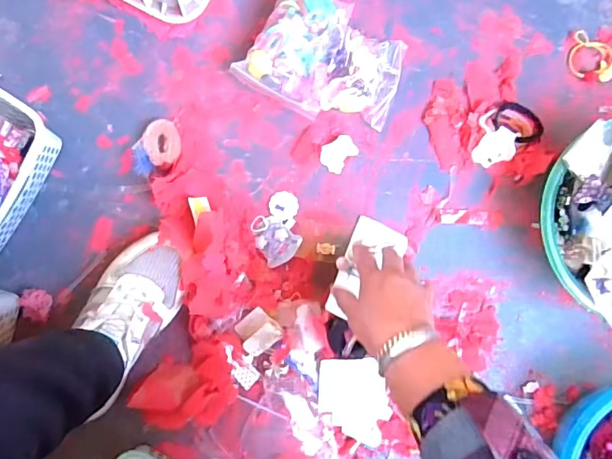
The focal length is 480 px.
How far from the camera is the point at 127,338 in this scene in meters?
0.488

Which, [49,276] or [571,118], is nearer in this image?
[49,276]

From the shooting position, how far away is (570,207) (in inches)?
21.81

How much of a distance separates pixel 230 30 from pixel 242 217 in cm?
23.1

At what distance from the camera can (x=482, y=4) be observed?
616 millimetres

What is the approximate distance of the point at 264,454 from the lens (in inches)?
23.28

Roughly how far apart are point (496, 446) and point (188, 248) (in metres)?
0.346

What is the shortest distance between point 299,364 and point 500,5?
52.1 cm

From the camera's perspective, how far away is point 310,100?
0.558 meters

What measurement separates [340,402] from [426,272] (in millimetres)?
193

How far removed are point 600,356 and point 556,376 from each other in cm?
6.4

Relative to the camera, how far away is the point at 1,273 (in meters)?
0.538

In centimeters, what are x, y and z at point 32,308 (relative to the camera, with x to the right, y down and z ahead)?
(-31.4, 9.0, 53.7)

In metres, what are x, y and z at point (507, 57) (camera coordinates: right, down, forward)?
(0.259, -0.223, 0.622)

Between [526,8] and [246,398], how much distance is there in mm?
611

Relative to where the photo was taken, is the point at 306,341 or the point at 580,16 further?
the point at 580,16

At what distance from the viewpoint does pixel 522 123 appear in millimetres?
617

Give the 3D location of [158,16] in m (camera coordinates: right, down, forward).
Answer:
(-0.175, -0.252, 0.547)

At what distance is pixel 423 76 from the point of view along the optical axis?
60.6cm

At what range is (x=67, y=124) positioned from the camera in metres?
0.549
